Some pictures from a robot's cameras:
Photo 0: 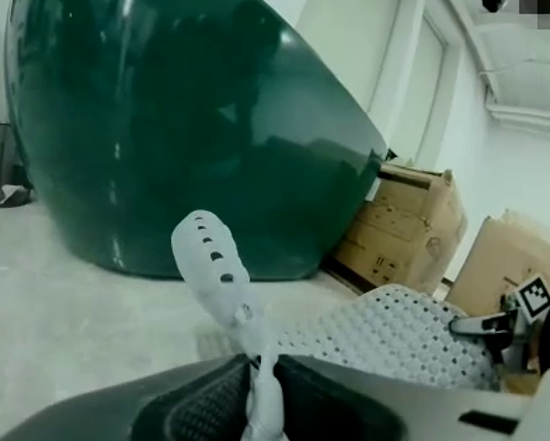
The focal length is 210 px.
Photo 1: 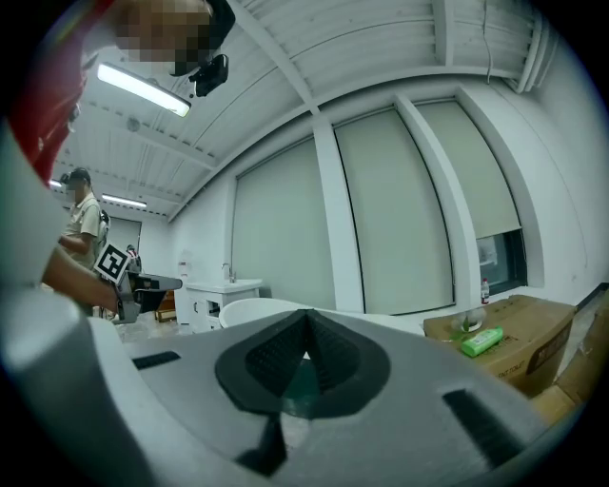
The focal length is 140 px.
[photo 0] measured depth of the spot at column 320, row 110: 417 mm
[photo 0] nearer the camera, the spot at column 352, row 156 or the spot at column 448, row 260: the spot at column 352, row 156
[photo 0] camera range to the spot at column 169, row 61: 239 mm
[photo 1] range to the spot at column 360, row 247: 1201 mm
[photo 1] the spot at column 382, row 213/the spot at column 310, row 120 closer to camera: the spot at column 382, row 213
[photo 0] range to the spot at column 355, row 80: 1342 mm
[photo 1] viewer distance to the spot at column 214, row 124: 1462 mm
